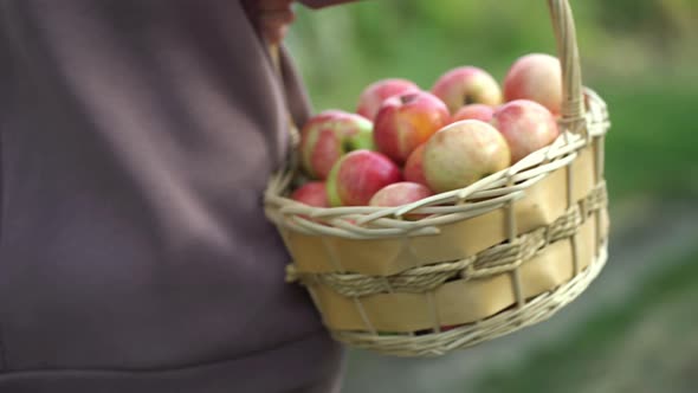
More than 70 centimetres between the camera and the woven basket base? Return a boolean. True
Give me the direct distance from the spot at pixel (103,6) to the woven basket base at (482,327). approx 38.1 centimetres
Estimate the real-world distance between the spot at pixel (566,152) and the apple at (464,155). I get 8.1 centimetres.
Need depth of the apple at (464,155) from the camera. It's roughly 95.9 centimetres from the lens.
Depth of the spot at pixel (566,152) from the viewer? 97.4 centimetres, roughly.
